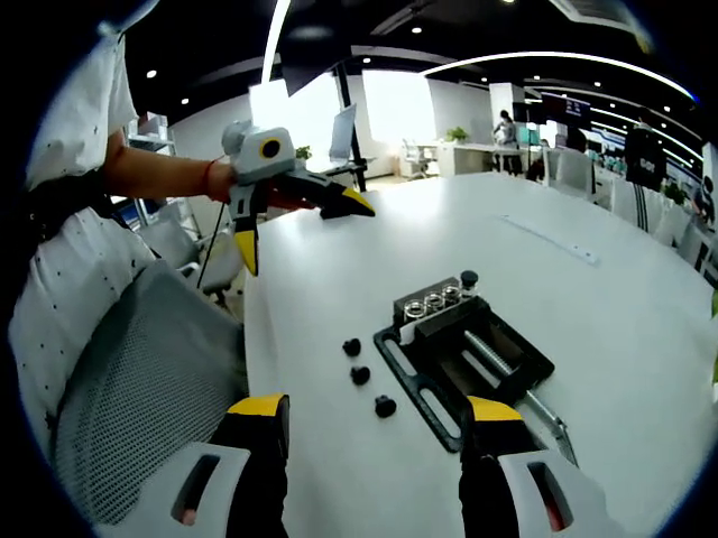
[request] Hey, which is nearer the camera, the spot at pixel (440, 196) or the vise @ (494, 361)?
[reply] vise @ (494, 361)
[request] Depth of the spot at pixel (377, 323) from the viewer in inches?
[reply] 11.0
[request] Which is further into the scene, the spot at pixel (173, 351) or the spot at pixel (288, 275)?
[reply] spot at pixel (288, 275)
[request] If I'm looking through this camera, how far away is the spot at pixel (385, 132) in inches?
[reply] 159.1
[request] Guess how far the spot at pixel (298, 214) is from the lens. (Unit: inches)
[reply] 27.6
